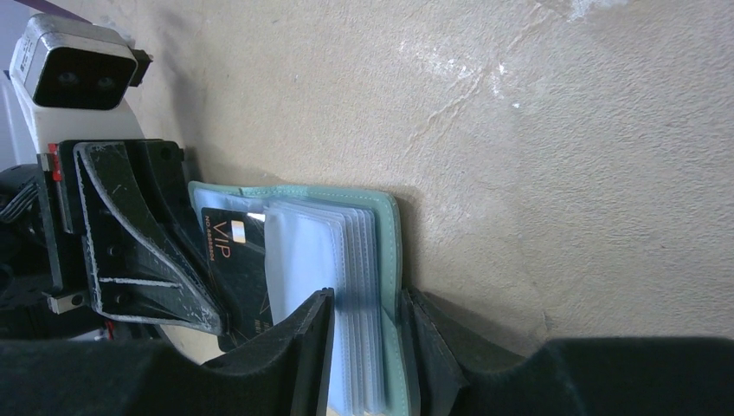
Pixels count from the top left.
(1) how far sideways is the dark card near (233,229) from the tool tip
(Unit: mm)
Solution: Something like 69 mm to the left.
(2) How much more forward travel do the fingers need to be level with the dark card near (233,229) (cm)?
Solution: Approximately 5.3 cm.
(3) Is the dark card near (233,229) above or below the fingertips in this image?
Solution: The dark card near (233,229) appears above the fingertips in the image.
